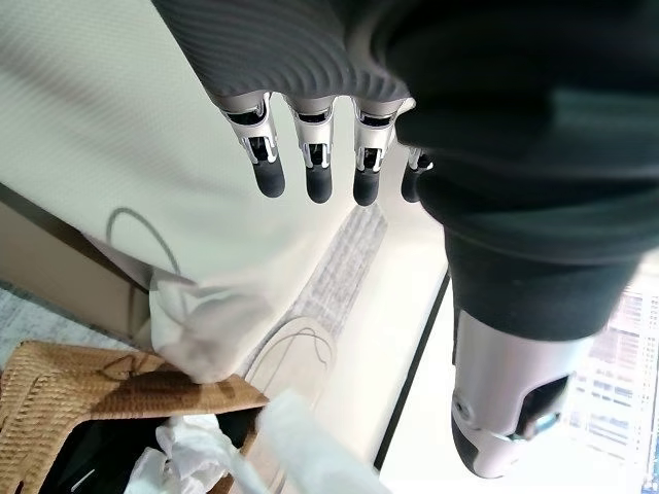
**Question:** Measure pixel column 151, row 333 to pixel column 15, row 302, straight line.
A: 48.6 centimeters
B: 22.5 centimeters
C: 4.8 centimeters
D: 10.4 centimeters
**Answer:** B: 22.5 centimeters

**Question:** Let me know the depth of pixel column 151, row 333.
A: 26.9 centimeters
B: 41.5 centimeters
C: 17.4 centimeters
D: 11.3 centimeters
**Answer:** B: 41.5 centimeters

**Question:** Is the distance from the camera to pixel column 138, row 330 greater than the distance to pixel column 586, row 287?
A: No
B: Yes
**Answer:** B: Yes

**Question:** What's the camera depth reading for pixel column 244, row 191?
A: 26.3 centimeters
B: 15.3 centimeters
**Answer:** A: 26.3 centimeters

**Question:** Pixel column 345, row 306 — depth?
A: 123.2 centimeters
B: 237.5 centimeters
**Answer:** A: 123.2 centimeters

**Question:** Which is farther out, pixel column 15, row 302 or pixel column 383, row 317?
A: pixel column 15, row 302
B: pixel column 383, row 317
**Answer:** B: pixel column 383, row 317

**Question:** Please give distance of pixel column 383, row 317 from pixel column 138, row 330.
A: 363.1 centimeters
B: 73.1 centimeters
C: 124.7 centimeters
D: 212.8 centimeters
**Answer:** C: 124.7 centimeters

